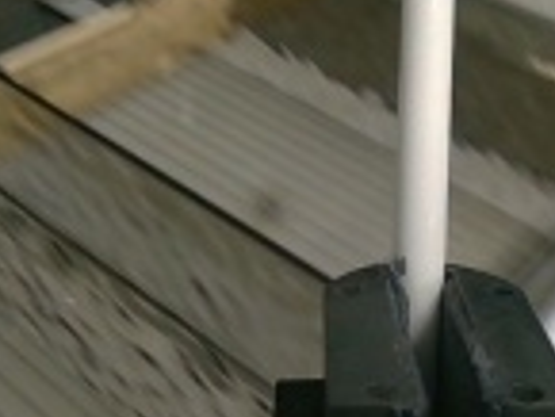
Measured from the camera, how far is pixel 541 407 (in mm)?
73

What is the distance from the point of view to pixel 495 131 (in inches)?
14.28

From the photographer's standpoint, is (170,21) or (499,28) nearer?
(499,28)

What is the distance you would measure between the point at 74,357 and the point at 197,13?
231mm

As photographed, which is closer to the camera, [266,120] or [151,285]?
[151,285]

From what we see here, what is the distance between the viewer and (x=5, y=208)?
0.267 m

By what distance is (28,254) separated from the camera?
274 millimetres

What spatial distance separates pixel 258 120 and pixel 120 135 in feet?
0.221

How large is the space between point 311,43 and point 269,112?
4.0 cm

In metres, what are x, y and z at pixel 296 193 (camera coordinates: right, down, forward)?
(0.009, -0.007, 0.382)

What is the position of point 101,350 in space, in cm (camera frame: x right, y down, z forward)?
(-5.6, 4.6, 27.1)

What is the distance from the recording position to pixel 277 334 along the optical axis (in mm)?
271

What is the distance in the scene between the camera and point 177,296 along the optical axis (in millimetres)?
307

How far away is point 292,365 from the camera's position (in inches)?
10.74

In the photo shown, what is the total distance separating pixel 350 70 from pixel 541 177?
0.111 m

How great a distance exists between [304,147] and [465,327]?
32.2cm

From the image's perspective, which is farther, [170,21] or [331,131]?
[170,21]

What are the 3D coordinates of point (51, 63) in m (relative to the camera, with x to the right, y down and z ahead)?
(-0.105, -0.067, 0.407)

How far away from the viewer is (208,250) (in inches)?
10.79

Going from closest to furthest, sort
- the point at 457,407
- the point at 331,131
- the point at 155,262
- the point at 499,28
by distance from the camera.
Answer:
the point at 457,407 → the point at 155,262 → the point at 499,28 → the point at 331,131

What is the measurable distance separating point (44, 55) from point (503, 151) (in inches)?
8.48

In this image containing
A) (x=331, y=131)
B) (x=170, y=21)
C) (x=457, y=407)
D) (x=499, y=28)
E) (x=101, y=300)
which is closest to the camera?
(x=457, y=407)

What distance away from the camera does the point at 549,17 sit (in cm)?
51.4
